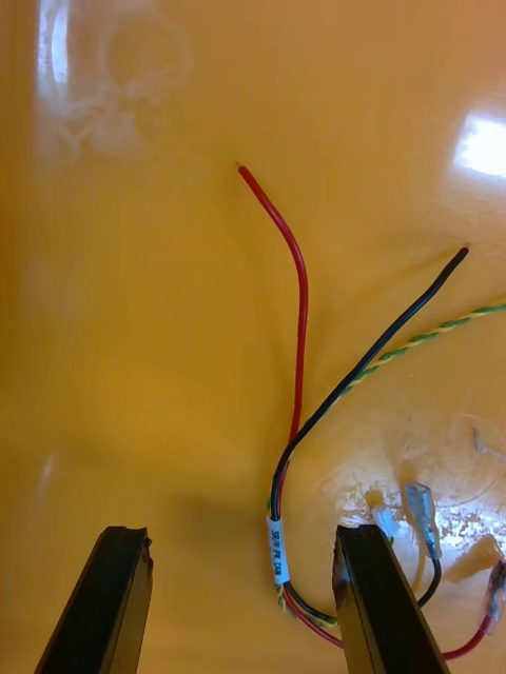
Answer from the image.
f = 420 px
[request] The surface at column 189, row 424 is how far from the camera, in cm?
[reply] 11.4 cm.
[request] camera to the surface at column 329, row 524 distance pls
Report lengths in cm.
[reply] It's roughly 12.6 cm from the lens.
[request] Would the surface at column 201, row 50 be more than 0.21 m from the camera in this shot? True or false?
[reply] false
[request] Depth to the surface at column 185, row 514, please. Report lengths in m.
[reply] It's roughly 0.123 m from the lens.
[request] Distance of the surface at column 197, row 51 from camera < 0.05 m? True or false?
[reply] false
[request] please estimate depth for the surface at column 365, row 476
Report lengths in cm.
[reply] It's roughly 12.1 cm from the lens.
